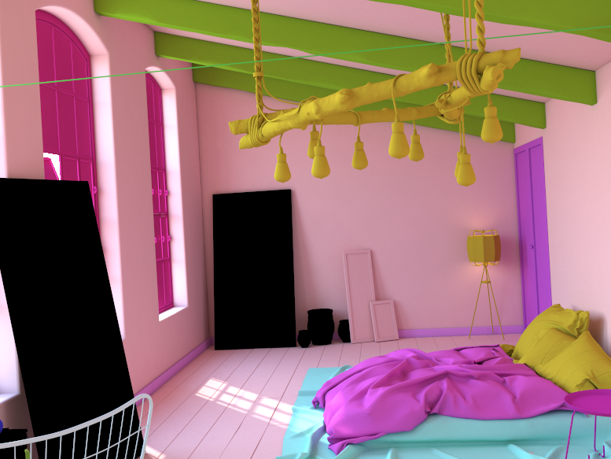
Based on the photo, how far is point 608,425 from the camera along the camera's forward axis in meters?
5.27

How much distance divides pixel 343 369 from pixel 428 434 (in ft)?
9.16

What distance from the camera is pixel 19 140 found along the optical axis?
16.4 ft

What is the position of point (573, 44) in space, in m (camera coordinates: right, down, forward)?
(2.08, -1.43, 5.40)

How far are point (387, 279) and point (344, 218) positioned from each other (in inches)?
41.7

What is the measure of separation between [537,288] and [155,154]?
202 inches

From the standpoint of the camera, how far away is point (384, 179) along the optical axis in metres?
9.93

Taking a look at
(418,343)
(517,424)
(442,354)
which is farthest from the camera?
(418,343)

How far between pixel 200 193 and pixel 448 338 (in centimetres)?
408

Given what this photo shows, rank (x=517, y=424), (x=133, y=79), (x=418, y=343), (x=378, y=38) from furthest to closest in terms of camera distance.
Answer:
(x=418, y=343) > (x=133, y=79) > (x=378, y=38) > (x=517, y=424)

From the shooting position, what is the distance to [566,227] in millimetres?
7298

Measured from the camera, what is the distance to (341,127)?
32.7 feet

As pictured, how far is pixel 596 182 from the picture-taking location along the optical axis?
623 cm

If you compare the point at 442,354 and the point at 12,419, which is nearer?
the point at 12,419

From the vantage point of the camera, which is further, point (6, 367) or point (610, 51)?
point (610, 51)

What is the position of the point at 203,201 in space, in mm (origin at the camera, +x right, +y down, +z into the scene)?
(-1500, -405, 10210)

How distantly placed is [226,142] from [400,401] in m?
5.68

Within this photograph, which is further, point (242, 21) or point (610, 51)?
point (242, 21)

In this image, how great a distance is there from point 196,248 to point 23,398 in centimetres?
501

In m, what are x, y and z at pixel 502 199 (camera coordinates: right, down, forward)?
(2.76, -0.42, 9.78)

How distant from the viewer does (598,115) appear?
6047 millimetres

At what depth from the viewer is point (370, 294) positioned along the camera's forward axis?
9.88 meters

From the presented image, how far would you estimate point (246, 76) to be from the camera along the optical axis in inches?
392
